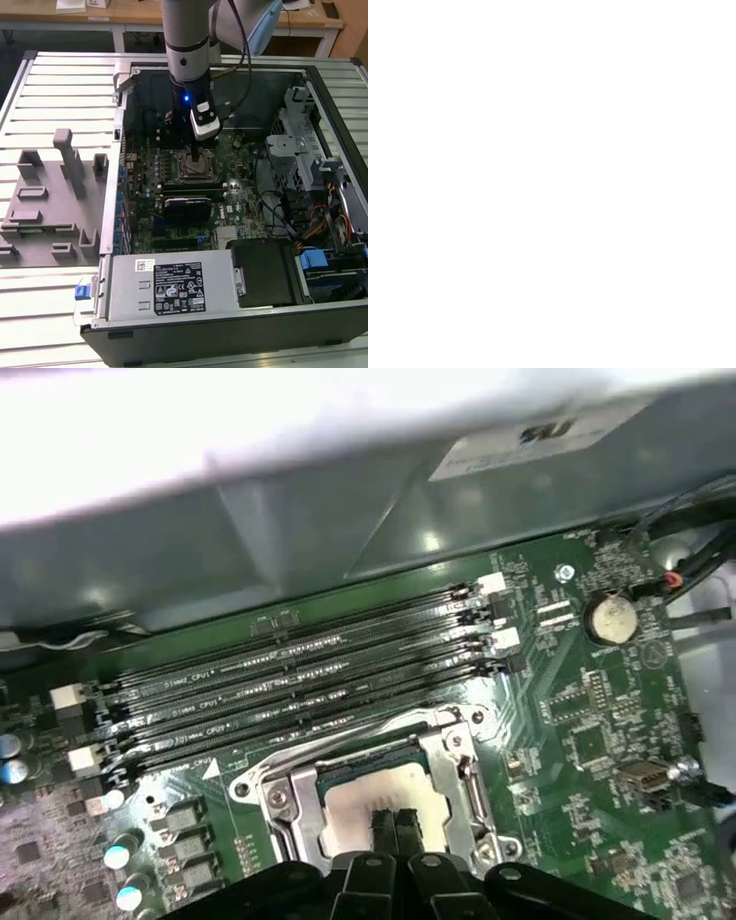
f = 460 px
For my depth test, please say which of the metal-framed socket at 454,770 and the point at 731,651 is the farther object. Answer: the point at 731,651
What's the distance between the cpu at 373,798 and the metal-framed socket at 454,770? Answer: 3 centimeters
How far away from the viewer does the cpu at 373,798 sit? Answer: 17 centimeters
What is the distance between the camera and the point at 666,532? Answer: 21 centimeters
How far back from the lens is the point at 287,848? Answer: 17 centimeters
If you stretched a string from the point at 517,651 straight to the point at 666,532, how long would it be? Answer: 11 centimeters
I need the actual distance from the point at 287,848 to the point at 36,765, not the on-screen one. Answer: 9 centimeters
Between the point at 731,651 and the point at 392,621, how far is it? Answer: 17 centimeters
